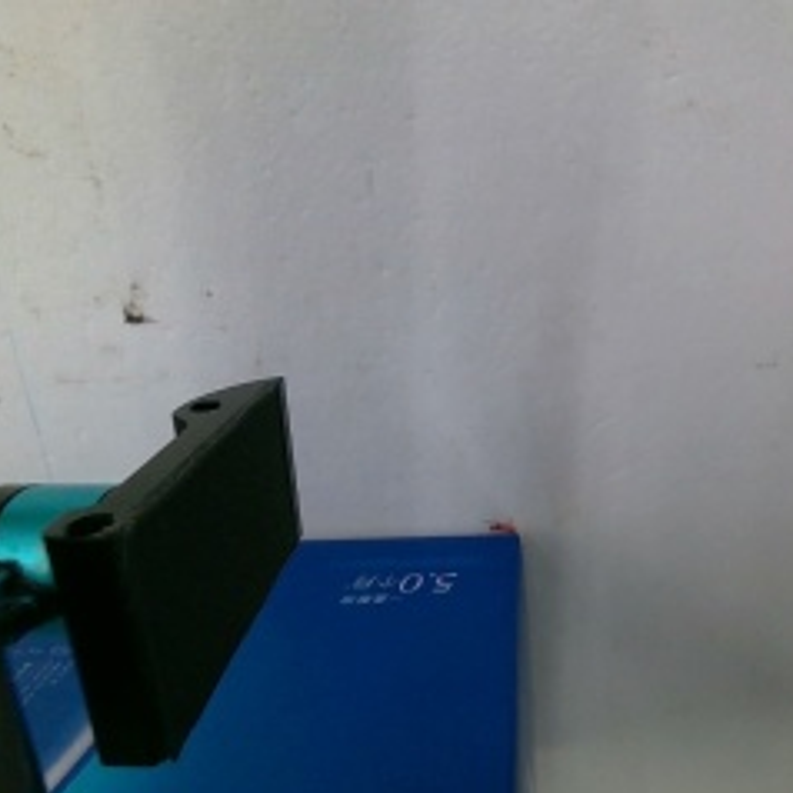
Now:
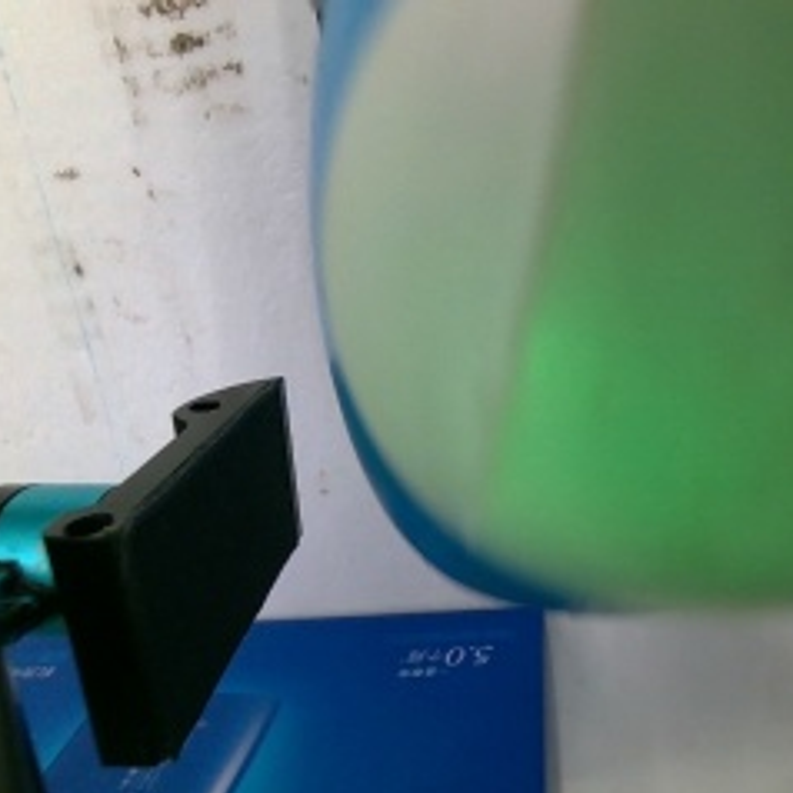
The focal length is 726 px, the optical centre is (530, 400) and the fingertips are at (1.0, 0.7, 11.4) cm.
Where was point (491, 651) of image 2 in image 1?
[455, 578]
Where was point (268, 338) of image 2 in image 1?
[196, 184]
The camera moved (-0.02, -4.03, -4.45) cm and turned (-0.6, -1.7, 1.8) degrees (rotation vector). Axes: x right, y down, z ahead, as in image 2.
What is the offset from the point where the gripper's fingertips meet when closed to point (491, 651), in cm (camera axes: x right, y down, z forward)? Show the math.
In image 1: (455, 578)
Lens distortion: small
Corrected for the turn = (455, 578) rotated by (0.6, 1.7, -1.8) degrees = (482, 571)
Parallax in y = 571 - 651 = -80 px
Pixels from centre = 571 - 400 = 171 px
Depth = (focal length * move down - pixels from centre * move ahead) / parallax = (726 * (-4.03) - 171 * (-4.45)) / (-80) = (-2925.78 - (-760.95)) / (-80) = -2164.83 / (-80) = 27.1 cm
Right of the camera = (x - centre x) * depth / focal length = (491 - 530) * 27.1 / 726 = -1.5 cm
Down from the camera = (y - centre y) * depth / focal length = (651 - 400) * 27.1 / 726 = 9.4 cm
From the fingertips = (right, down, depth) - fingertips = (-1.5, 9.4, 27.1) - (1.0, 0.7, 11.4) = (-2.5, 8.7, 15.7) cm
Would the fingertips close on that exact spot? no
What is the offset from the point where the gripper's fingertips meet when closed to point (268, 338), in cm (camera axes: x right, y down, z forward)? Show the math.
In image 1: (196, 184)
Lens distortion: small
Corrected for the turn = (196, 184) rotated by (0.6, 1.7, -1.8) degrees = (214, 189)
Parallax in y = 189 - 338 = -149 px
Pixels from centre = 189 - 400 = -211 px
Depth = (focal length * move down - pixels from centre * move ahead) / parallax = (726 * (-4.03) - (-211) * (-4.45)) / (-149) = (-2925.78 - 938.95) / (-149) = -3864.73 / (-149) = 25.9 cm
Right of the camera = (x - centre x) * depth / focal length = (268 - 530) * 25.9 / 726 = -9.3 cm
Down from the camera = (y - centre y) * depth / focal length = (338 - 400) * 25.9 / 726 = -2.2 cm
From the fingertips = (right, down, depth) - fingertips = (-9.3, -2.2, 25.9) - (1.0, 0.7, 11.4) = (-10.3, -2.9, 14.5) cm
Would the fingertips close on that exact spot? no
